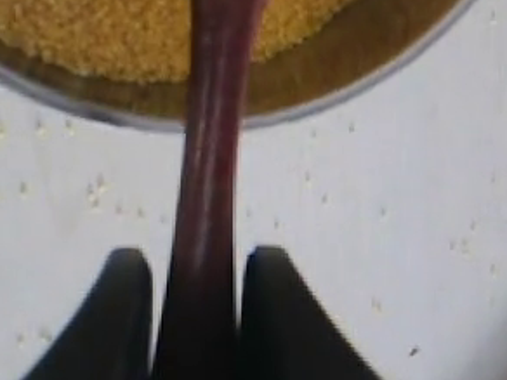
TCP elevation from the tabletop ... 8.8 centimeters
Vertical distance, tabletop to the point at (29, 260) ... 0.0 centimeters
